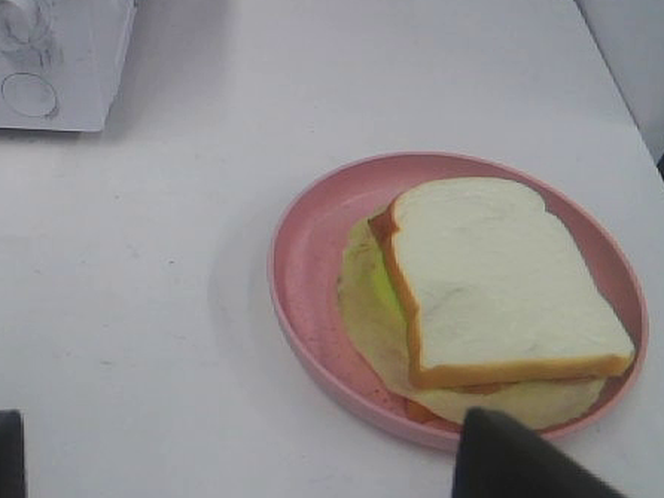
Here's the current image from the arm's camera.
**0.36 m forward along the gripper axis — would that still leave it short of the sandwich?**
No.

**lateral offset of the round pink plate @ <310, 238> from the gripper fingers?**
0.049 m right.

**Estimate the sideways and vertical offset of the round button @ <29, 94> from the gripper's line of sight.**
0.132 m left, 0.005 m up.

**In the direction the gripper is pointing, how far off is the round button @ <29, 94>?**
0.401 m.

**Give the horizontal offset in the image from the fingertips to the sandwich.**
0.123 m right.

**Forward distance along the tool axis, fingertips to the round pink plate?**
0.336 m.

